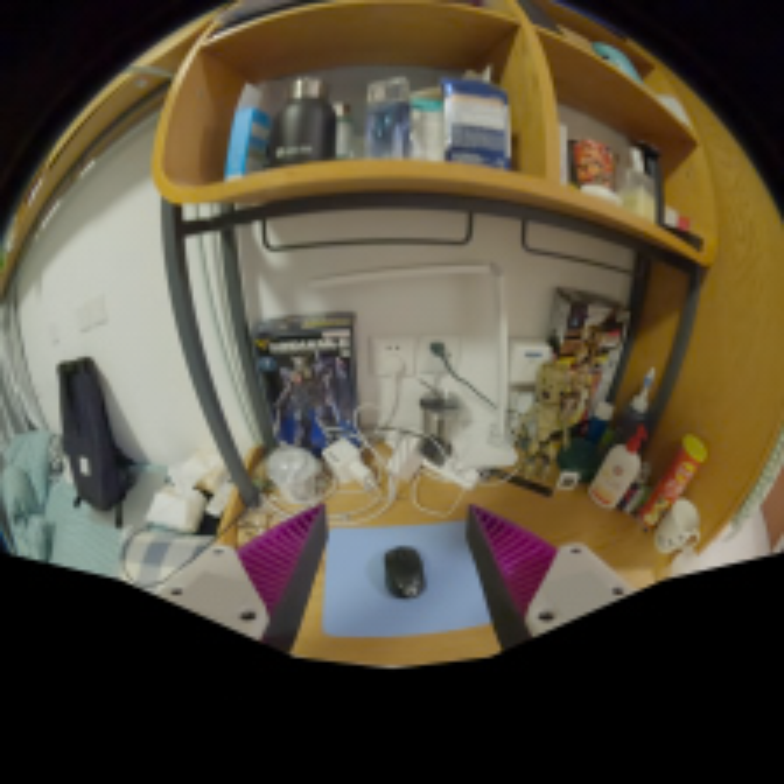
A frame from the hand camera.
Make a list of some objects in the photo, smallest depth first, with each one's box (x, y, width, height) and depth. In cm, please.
blue mouse pad: [322, 522, 168, 115]; 39.3 cm
black computer mouse: [385, 546, 42, 52]; 39.9 cm
robot model box: [550, 287, 80, 133]; 53.8 cm
robot model box: [252, 312, 105, 143]; 54.8 cm
white power adapter: [388, 434, 36, 49]; 57.1 cm
white power adapter: [322, 438, 52, 48]; 59.1 cm
metal cup: [420, 392, 42, 74]; 60.7 cm
white desk lamp: [312, 262, 206, 207]; 65.8 cm

